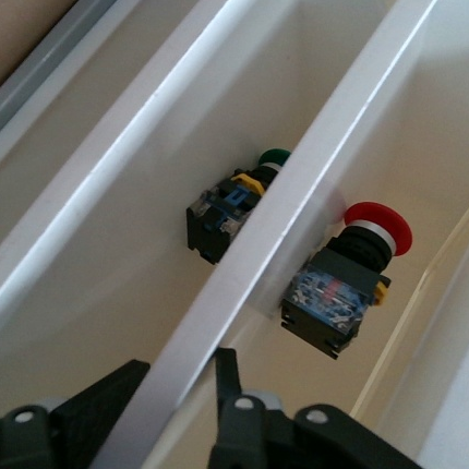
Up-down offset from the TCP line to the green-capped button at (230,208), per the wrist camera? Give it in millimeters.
up 57
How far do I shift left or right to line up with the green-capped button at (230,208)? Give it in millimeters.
right 24
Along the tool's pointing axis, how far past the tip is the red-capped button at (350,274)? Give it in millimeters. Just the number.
57
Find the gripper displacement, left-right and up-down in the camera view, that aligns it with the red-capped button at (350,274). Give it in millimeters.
right 85, up 25
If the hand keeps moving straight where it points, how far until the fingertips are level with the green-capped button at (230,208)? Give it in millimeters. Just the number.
78
